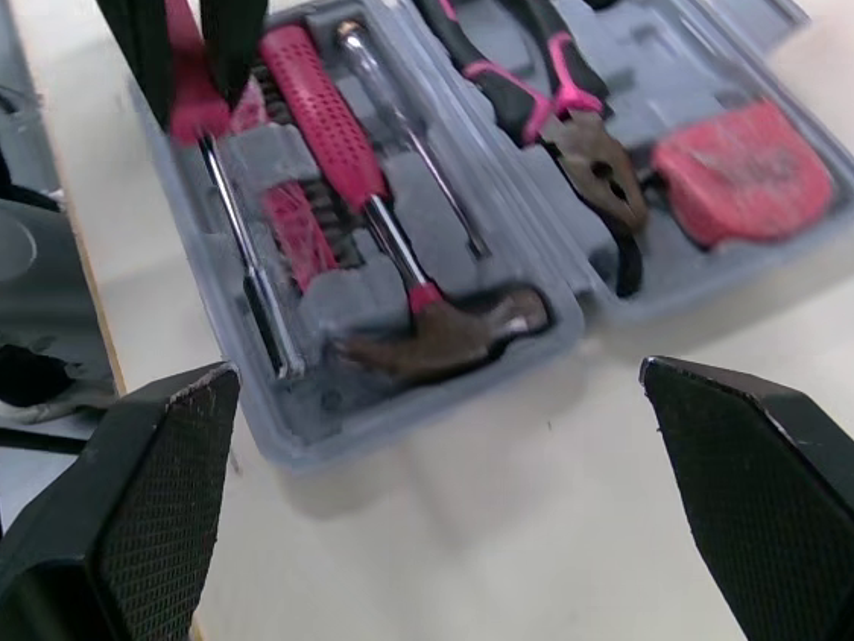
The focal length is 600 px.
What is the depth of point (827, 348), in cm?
21.0
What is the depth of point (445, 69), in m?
0.26
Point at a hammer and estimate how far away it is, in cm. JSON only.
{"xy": [436, 331], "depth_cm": 20.6}
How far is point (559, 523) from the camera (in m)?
0.19
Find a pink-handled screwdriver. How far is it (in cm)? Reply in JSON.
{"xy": [313, 97], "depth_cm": 25.3}
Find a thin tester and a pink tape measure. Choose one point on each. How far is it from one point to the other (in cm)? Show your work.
Thin tester: at (412, 134), depth ≈ 25.0 cm
Pink tape measure: at (746, 170), depth ≈ 22.1 cm
Difference across the image ≈ 12.7 cm
Depth difference = 25.0 - 22.1 = 2.9 cm
Distance = √(difference across the image² + depth difference²) = √(12.7² + 2.9²) = 13.0 cm
